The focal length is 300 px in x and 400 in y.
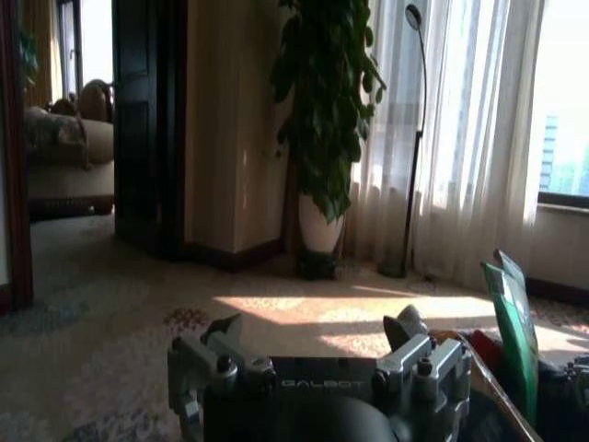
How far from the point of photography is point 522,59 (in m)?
1.911

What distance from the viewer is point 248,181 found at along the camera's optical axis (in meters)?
1.997

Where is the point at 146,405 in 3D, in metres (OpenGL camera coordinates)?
(-0.453, -0.409, -0.886)

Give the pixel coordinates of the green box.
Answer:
(514, 341)

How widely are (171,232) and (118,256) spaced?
1.213 ft

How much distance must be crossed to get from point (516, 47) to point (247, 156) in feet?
5.998

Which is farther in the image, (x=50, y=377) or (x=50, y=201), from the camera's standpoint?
(x=50, y=201)

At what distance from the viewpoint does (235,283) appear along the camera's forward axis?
69.84 inches

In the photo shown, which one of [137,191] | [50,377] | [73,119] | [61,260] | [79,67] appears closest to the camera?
[50,377]

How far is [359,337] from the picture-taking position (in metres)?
1.348

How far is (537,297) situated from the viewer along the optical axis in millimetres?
1986

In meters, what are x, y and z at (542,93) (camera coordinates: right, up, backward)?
(1.558, 0.620, -1.894)

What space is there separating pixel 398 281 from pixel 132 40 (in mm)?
2280

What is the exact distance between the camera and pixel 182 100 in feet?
6.388

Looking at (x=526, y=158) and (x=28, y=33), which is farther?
(x=28, y=33)

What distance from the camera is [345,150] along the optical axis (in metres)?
1.803

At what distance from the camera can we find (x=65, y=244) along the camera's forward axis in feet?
6.934

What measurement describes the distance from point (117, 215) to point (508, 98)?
2930mm
